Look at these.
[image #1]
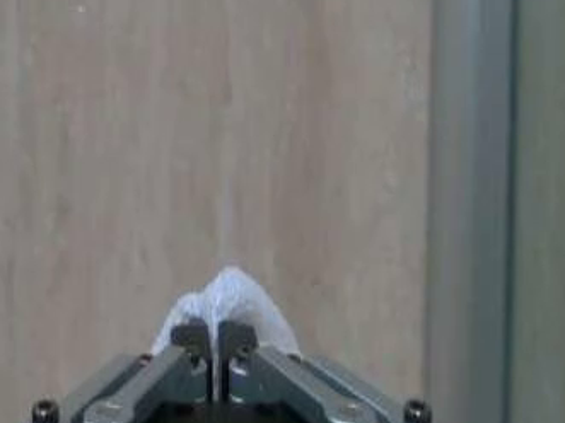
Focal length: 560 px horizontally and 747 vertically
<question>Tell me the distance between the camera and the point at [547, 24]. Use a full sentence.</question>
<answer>The point at [547, 24] is at a depth of 38.0 cm.</answer>
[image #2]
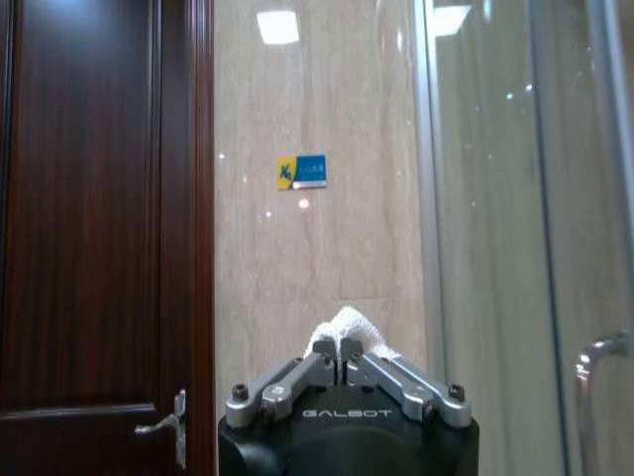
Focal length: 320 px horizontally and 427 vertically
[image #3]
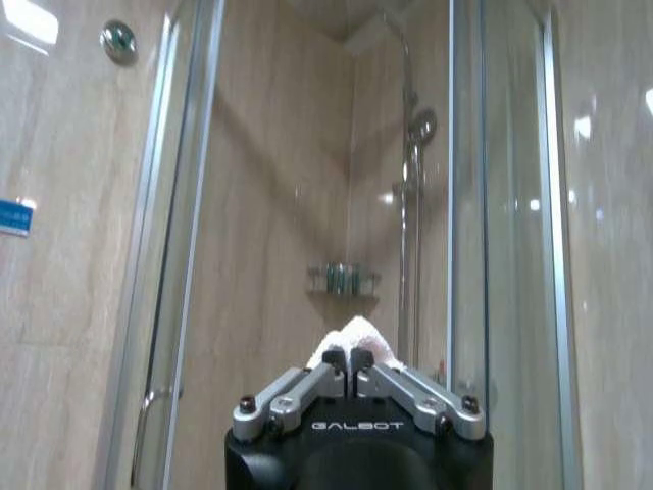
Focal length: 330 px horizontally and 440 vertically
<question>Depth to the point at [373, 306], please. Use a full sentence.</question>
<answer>Measured from the camera, the point at [373, 306] is 140.4 cm away.</answer>
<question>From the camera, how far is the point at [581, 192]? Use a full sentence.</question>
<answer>The distance between the lens and the point at [581, 192] is 83.8 cm.</answer>
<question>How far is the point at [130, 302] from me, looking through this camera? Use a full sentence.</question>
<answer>The point at [130, 302] is at a depth of 97.7 cm.</answer>
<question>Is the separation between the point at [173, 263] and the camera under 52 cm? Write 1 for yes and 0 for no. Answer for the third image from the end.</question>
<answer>1</answer>
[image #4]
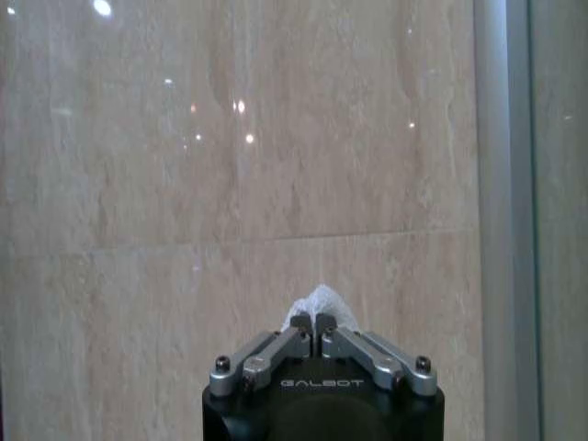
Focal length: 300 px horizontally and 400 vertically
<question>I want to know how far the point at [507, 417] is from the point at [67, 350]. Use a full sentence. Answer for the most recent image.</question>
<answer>In the real scene, the point at [507, 417] and the point at [67, 350] are separated by 45.8 cm, point to point.</answer>
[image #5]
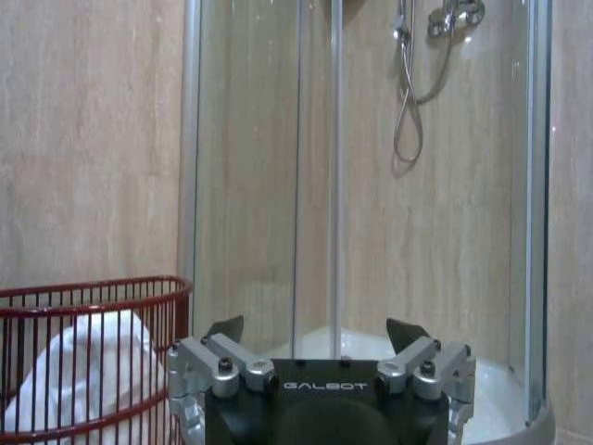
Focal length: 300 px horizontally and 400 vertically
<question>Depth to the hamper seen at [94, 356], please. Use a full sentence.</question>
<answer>From where the picture was taken, the hamper seen at [94, 356] is about 51.0 cm away.</answer>
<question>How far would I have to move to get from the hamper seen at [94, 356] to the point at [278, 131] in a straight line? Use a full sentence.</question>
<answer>Going straight from the hamper seen at [94, 356] to the point at [278, 131] covers 49.9 cm.</answer>
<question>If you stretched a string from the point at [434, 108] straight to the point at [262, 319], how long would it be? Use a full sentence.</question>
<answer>The distance of the point at [434, 108] from the point at [262, 319] is about 107.1 cm.</answer>
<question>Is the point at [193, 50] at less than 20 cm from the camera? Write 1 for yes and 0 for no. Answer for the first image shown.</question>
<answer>0</answer>
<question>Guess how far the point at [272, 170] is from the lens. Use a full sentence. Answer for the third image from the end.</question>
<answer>The distance between the camera and the point at [272, 170] comes out to 136.4 cm.</answer>
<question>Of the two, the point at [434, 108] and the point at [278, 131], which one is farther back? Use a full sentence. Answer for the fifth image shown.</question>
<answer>Measured from the camera, the farther of the point at [434, 108] and the point at [278, 131] is the point at [434, 108].</answer>
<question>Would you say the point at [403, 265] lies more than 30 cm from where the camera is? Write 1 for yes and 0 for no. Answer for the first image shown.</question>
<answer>1</answer>
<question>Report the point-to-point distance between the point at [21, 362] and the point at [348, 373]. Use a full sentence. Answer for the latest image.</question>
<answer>The direct distance between the point at [21, 362] and the point at [348, 373] works out to 59.7 cm.</answer>
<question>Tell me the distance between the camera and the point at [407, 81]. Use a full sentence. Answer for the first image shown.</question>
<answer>Seen from the camera, the point at [407, 81] lies at a depth of 37.0 cm.</answer>
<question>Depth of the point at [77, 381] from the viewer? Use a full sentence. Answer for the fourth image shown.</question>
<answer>By my estimate, the point at [77, 381] is 30.6 cm from the camera.</answer>
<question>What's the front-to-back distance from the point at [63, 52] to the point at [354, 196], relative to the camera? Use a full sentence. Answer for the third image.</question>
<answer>Along the optical axis, the point at [354, 196] is offset behind the point at [63, 52] by 65.2 cm.</answer>
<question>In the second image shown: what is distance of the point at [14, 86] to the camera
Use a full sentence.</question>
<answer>The point at [14, 86] sits 91.7 cm from the camera.</answer>
